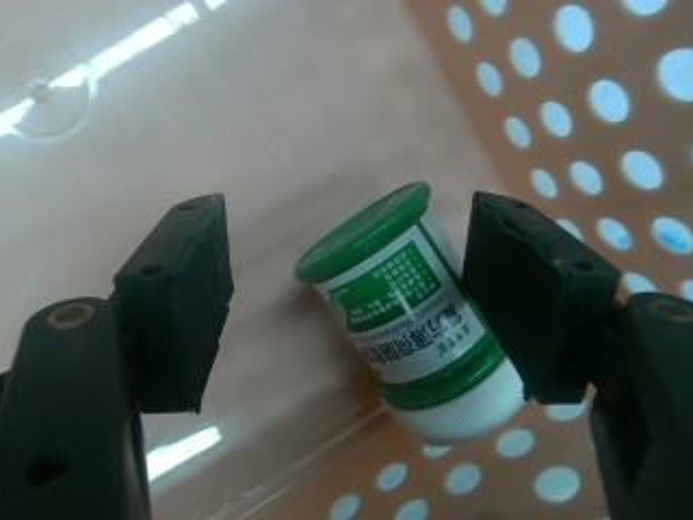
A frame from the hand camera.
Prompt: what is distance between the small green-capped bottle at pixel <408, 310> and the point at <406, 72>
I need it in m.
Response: 0.071 meters

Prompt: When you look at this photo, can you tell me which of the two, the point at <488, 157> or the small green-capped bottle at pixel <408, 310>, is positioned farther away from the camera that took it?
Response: the point at <488, 157>

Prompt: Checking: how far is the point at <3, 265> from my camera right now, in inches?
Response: 4.8 inches

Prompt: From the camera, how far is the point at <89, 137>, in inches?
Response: 4.8 inches

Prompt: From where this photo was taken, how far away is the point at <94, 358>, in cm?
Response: 6.1 centimeters

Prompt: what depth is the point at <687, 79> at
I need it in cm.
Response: 7.5 centimeters

